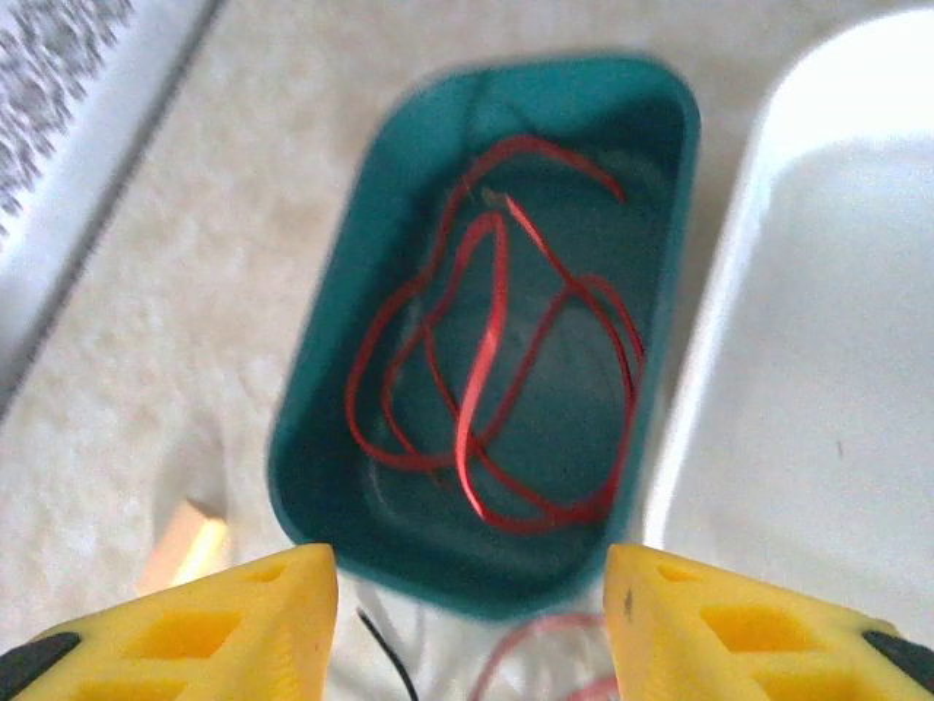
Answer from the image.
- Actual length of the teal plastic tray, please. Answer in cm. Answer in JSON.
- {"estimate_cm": 24.0}
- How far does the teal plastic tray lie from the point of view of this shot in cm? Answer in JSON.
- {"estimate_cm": 28.8}
